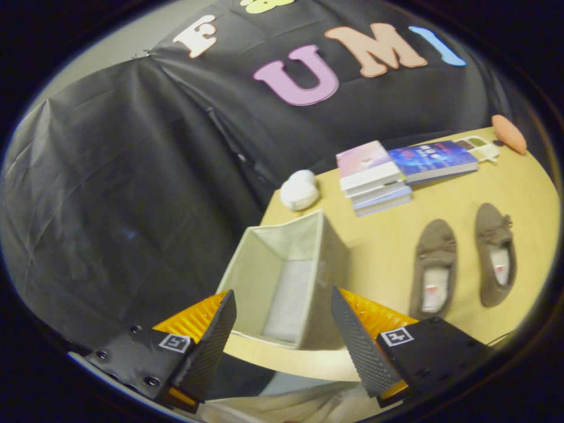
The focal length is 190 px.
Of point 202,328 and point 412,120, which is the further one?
point 412,120

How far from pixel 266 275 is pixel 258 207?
0.601 m

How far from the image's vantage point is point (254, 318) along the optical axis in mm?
363

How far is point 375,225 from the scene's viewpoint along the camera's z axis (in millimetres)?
435

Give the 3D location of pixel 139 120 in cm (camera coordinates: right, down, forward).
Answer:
(-54.2, -40.8, 50.0)

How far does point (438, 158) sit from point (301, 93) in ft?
1.942

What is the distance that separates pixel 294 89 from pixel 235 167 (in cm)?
49.6

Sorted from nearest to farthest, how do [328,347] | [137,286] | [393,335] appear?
[393,335]
[328,347]
[137,286]

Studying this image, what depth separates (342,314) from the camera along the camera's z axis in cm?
10.6

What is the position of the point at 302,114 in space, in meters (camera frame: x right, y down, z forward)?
(0.085, -0.482, 0.731)

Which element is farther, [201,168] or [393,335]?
[201,168]

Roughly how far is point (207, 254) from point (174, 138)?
0.551 meters

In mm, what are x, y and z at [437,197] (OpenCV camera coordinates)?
(391, -47, 368)

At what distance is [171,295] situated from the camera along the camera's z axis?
20.87 inches

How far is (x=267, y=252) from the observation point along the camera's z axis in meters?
0.454

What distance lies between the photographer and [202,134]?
74.2 centimetres

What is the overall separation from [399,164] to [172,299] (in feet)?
2.852

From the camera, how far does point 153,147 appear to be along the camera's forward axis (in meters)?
0.566

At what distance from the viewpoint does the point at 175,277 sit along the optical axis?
567mm

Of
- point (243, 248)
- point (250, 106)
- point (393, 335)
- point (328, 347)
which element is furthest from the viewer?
point (250, 106)

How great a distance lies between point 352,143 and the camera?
0.766m

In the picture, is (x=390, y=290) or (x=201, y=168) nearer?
(x=390, y=290)

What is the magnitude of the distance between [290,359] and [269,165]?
92.3 cm
